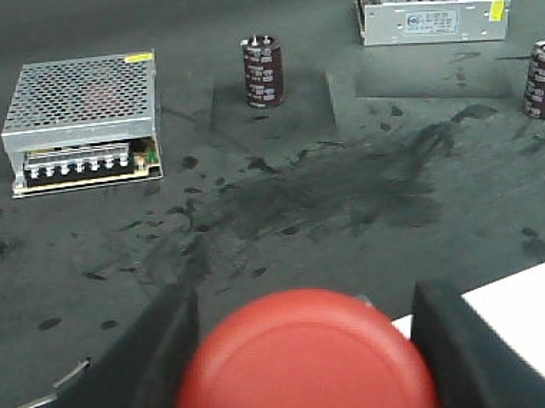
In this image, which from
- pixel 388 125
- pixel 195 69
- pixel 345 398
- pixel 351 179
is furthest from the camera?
pixel 195 69

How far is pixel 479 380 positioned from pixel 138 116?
414 mm

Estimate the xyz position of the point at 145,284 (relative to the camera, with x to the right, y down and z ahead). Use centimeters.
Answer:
(-7.1, 4.4, 40.4)

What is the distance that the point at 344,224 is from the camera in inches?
17.08

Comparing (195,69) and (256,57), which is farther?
(195,69)

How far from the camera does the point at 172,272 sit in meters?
0.410

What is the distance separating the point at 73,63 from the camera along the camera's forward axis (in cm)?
54.8

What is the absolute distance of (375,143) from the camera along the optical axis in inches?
19.77

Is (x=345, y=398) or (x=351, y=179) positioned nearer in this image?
(x=345, y=398)

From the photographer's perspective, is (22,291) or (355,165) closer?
(22,291)

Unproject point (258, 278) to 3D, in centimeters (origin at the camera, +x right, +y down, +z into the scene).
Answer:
(-0.8, 4.2, 40.0)

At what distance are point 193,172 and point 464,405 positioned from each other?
0.409 metres

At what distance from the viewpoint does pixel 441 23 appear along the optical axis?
0.618m

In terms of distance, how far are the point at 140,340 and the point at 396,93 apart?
48.8cm

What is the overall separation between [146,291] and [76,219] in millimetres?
86

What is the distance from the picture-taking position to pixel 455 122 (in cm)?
51.9

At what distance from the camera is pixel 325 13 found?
701 mm

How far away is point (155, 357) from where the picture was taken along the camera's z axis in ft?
0.304

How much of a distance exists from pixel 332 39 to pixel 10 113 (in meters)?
0.300

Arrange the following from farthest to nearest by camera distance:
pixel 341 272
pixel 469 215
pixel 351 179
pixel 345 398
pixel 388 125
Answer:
pixel 388 125
pixel 351 179
pixel 469 215
pixel 341 272
pixel 345 398

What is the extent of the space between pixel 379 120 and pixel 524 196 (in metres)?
0.130

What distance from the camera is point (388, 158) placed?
0.487m

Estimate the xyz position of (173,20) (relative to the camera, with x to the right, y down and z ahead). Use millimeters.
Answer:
(-100, -185, 711)
